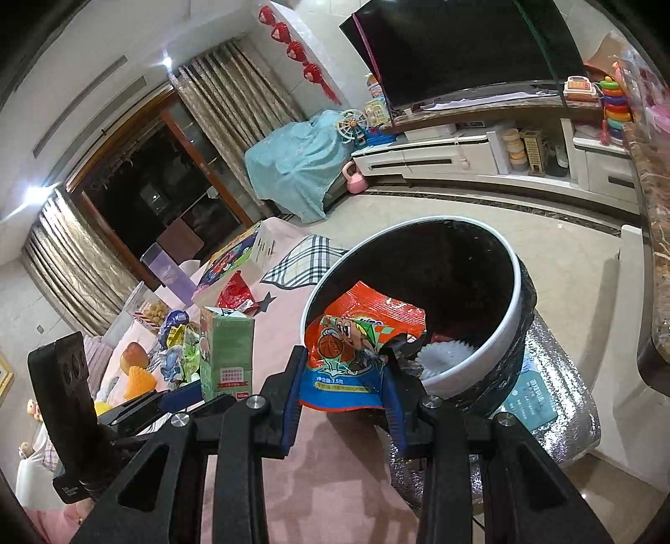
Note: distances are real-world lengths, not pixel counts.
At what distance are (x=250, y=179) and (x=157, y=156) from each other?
166.2 cm

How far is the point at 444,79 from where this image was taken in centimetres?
89.6

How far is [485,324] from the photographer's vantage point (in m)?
0.250

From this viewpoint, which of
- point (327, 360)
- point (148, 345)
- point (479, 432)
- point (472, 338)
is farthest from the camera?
point (148, 345)

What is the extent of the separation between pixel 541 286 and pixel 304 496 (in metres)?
0.824

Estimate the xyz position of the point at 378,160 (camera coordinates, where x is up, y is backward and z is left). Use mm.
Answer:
(858, -1579, -259)

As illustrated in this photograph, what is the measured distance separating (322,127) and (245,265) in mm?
1787

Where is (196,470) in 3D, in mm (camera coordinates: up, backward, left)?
(-55, -54, 43)

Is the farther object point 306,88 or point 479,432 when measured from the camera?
point 306,88

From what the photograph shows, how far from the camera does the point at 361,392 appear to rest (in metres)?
0.110

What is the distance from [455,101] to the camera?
0.941m

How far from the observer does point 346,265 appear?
0.962 ft

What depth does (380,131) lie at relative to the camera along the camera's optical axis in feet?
4.850

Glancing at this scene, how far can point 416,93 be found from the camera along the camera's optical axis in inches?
42.53

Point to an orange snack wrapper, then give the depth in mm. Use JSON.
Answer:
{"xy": [359, 351], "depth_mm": 114}

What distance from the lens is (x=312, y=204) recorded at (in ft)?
6.130

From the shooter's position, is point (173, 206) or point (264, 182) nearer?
point (264, 182)

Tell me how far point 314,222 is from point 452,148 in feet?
4.030
